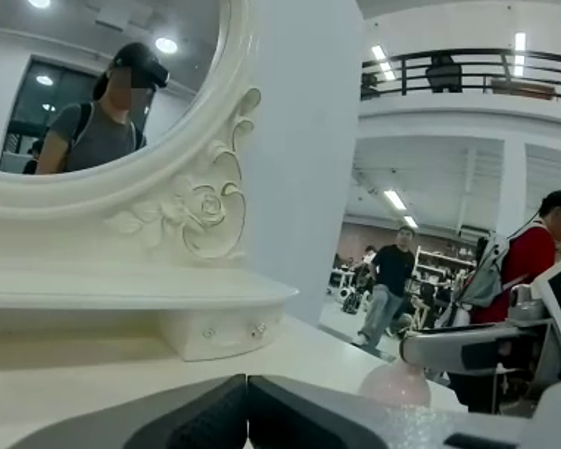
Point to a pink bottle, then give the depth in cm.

(402,380), 17.0 centimeters

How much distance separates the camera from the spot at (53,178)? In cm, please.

16.8 centimeters.

